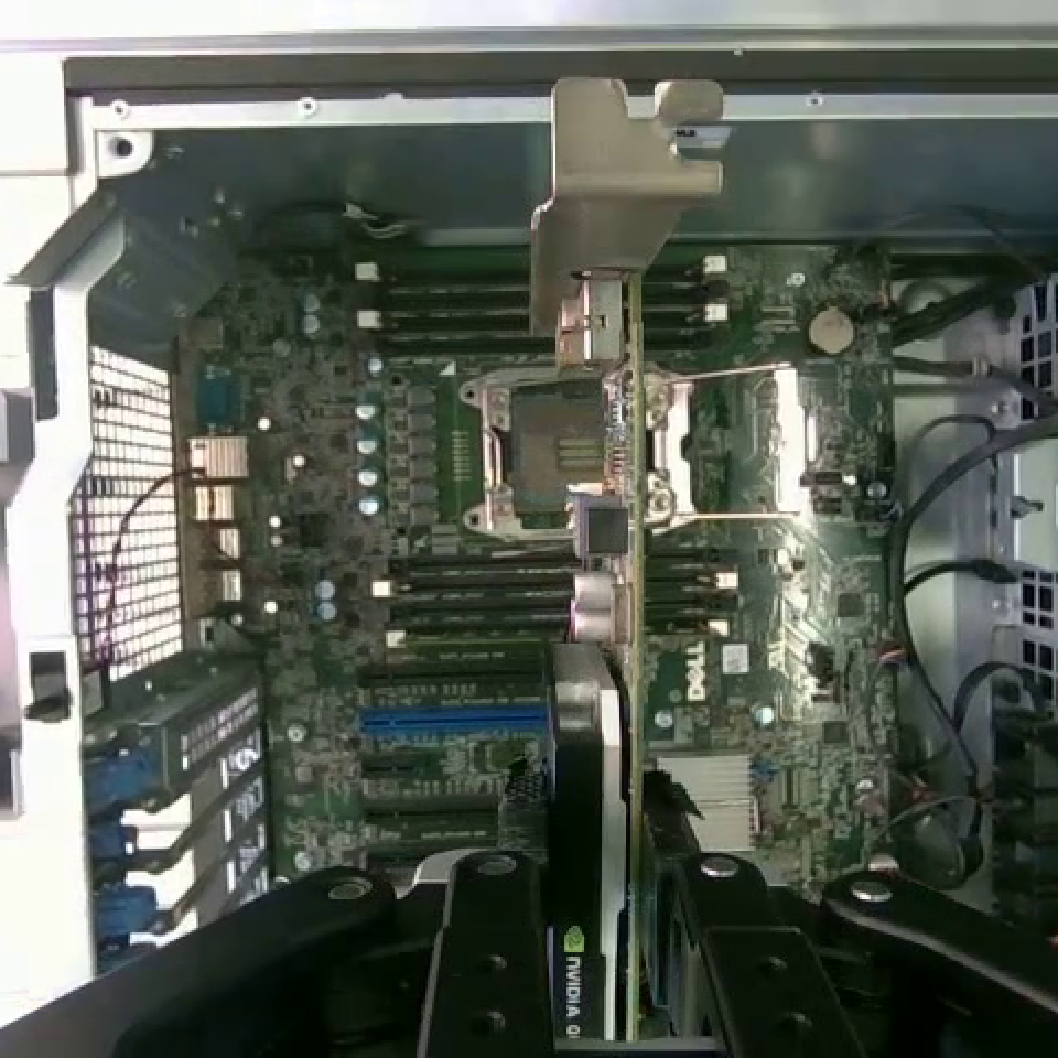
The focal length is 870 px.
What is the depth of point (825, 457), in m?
0.389
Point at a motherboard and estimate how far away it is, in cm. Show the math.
Pixel: (397, 450)
Edges: (201, 562), (882, 569)
Apparent span = sqrt((882 - 201)**2 + (569 - 562)**2) = 681 px
Real span ~ 30.0 cm
Distance from the camera = focal length * real span / apparent span = 870 * 30.0 / 681 = 38.3 cm
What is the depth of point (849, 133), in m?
0.253
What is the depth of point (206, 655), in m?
0.359
